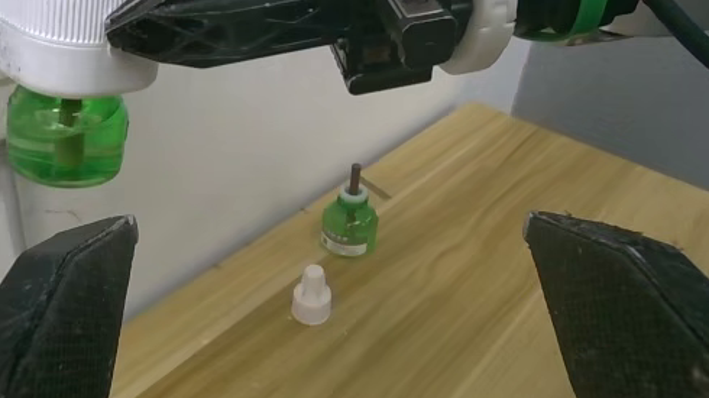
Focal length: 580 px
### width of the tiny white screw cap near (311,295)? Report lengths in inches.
1.1 in

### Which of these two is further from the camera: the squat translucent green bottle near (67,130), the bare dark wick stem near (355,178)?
The bare dark wick stem

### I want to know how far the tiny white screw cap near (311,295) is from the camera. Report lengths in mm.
425 mm

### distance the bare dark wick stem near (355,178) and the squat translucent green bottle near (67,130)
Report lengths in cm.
29.5 cm

